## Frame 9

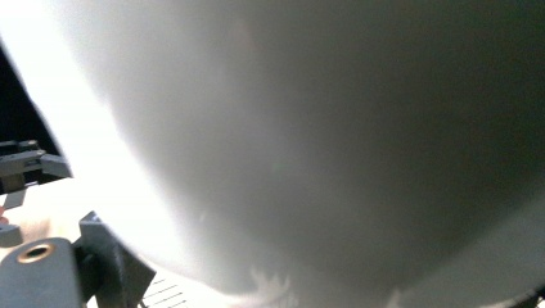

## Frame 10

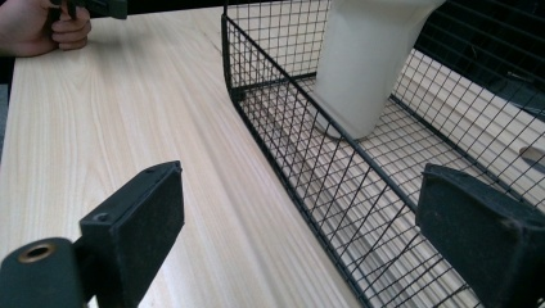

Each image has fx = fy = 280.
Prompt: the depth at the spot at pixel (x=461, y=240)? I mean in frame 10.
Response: 0.075 metres or so.

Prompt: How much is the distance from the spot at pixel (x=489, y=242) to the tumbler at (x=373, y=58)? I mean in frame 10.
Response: Roughly 0.200 metres in a straight line.

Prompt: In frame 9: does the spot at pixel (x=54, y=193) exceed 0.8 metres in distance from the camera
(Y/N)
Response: N.

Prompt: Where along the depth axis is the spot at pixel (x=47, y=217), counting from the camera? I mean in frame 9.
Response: The depth is 0.365 metres.

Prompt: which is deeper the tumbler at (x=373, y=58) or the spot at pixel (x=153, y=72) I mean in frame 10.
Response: The spot at pixel (x=153, y=72), I'd say.

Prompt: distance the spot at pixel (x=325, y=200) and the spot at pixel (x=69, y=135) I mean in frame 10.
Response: Around 0.266 metres, point to point.

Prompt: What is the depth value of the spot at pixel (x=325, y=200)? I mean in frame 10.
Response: The camera is 0.256 metres from the spot at pixel (x=325, y=200).

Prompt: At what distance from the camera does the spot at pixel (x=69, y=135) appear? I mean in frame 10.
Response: The camera is 0.284 metres from the spot at pixel (x=69, y=135).

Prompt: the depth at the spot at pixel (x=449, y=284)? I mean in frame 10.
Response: It's roughly 0.209 metres from the lens.

